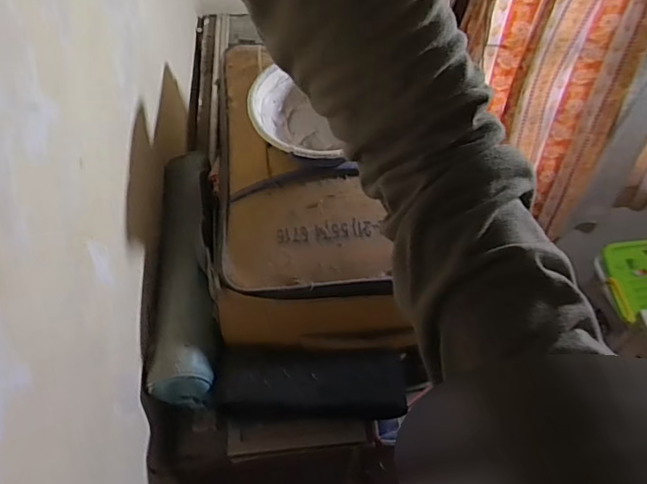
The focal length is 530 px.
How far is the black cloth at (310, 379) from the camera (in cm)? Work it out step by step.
Edge pixels: (214, 383), (405, 386)
Physical size ~ 26.4 cm
Size in the image = sqrt((405 - 214)**2 + (386 - 383)**2) = 191 px
Depth = focal length * physical size / size in the image = 530 * 26.4 / 191 = 73.3 cm
